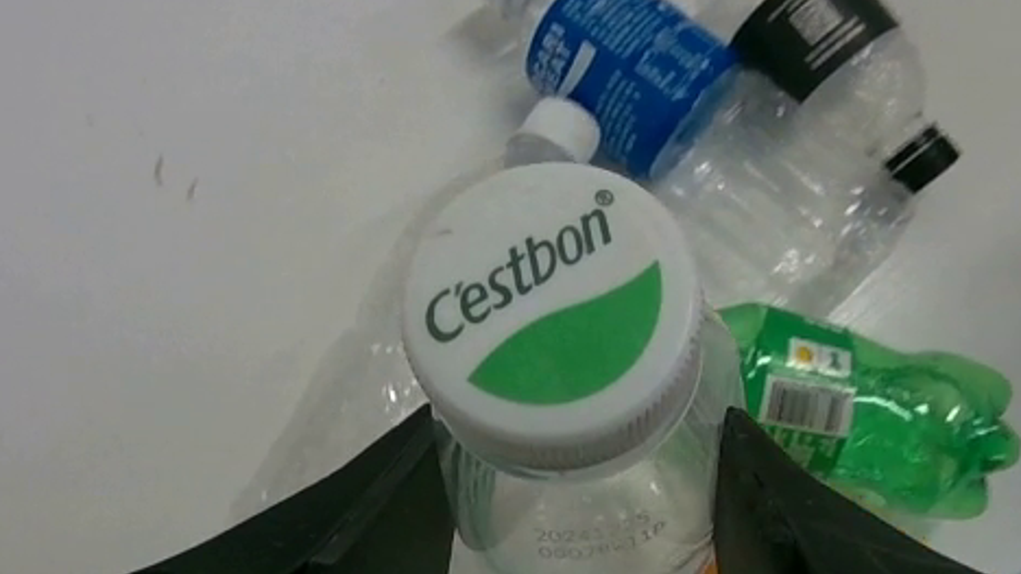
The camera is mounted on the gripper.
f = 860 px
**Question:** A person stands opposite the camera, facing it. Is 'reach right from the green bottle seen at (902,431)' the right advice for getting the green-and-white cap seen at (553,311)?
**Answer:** yes

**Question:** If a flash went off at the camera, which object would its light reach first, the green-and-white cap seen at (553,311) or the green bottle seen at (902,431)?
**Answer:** the green-and-white cap

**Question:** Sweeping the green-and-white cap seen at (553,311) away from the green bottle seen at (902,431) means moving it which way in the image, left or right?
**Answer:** left

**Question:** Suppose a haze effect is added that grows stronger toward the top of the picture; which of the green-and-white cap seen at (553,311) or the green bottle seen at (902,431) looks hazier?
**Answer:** the green-and-white cap

